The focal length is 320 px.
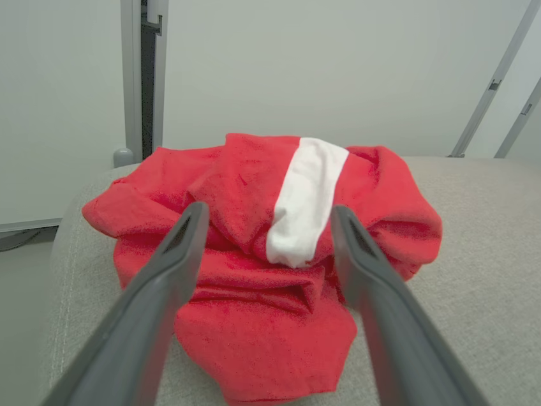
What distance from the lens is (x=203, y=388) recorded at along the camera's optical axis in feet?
0.572

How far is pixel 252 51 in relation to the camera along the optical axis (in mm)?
643

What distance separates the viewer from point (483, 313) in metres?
0.249

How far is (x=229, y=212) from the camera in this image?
0.167 metres

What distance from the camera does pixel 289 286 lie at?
172 millimetres

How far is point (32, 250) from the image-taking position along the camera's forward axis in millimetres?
674

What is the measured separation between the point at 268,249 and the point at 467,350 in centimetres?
17.4

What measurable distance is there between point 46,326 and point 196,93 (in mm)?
533

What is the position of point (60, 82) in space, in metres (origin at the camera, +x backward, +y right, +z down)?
(-0.524, -0.363, -0.207)

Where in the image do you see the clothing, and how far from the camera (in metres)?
(261, 257), 0.166 metres

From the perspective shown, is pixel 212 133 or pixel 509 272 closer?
pixel 509 272

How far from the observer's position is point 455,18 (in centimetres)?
81.3

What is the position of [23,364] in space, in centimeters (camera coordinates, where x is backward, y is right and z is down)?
(-48.7, -39.6, 25.9)

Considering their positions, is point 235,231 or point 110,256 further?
point 110,256

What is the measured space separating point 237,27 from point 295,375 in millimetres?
624

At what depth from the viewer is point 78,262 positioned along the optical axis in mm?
252

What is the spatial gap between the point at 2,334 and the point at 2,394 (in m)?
0.110

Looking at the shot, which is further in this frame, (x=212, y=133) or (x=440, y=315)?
(x=212, y=133)
